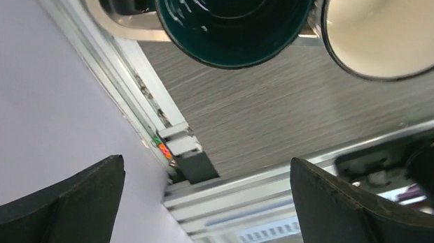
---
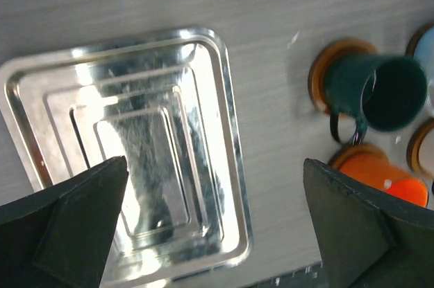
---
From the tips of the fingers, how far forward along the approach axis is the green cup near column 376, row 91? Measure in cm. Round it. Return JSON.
{"estimate_cm": 21}
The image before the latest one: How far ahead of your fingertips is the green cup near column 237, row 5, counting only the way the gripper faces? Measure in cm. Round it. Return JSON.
{"estimate_cm": 15}
